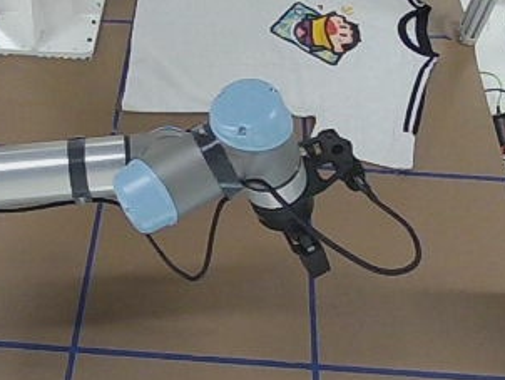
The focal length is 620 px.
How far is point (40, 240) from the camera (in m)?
1.14
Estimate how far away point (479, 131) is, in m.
1.29
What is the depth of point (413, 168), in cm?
123.7
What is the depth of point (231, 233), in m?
1.15
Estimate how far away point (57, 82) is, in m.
1.37
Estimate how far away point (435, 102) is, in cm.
134.0
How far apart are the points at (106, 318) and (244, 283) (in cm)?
24.9
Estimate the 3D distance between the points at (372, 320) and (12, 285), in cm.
62.7
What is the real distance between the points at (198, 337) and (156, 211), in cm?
47.5
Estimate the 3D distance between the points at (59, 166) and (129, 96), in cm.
63.0
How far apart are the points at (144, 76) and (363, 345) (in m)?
0.72
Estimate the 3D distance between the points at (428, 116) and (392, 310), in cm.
46.8
